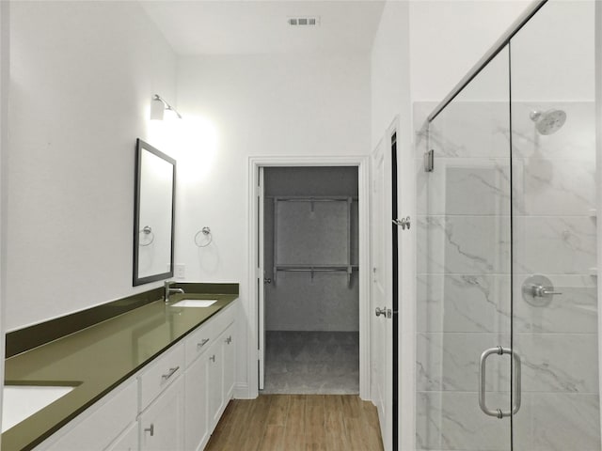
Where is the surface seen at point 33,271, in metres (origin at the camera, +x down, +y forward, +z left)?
(0.20, 1.78, 1.16)

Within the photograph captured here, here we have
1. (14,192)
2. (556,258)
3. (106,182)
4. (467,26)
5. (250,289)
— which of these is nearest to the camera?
(556,258)

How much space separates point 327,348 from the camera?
492 cm

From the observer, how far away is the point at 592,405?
86 centimetres

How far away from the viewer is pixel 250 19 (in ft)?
9.69

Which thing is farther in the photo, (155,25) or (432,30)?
(155,25)

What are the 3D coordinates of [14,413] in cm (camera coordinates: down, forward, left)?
(60, 130, 91)

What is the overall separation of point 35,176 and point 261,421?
7.35 ft

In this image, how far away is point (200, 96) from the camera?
3543 mm

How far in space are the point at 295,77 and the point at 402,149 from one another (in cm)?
174

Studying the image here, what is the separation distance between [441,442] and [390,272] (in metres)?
0.87

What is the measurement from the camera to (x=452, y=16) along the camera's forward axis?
195cm

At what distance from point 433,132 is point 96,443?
1.78 meters

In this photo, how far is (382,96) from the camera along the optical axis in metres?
2.89

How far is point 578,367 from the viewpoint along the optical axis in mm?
886

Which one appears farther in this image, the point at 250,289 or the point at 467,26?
the point at 250,289

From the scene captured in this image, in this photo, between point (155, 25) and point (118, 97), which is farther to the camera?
point (155, 25)

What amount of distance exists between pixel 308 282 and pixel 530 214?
15.6ft

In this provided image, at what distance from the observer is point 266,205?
5762 mm

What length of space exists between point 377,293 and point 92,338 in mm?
1856

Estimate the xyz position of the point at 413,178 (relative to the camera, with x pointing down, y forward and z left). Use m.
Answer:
(-0.23, 1.99, -0.55)

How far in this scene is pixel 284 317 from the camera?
578 centimetres

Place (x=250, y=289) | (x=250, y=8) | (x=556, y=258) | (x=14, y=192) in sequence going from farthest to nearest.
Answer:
(x=250, y=289)
(x=250, y=8)
(x=14, y=192)
(x=556, y=258)
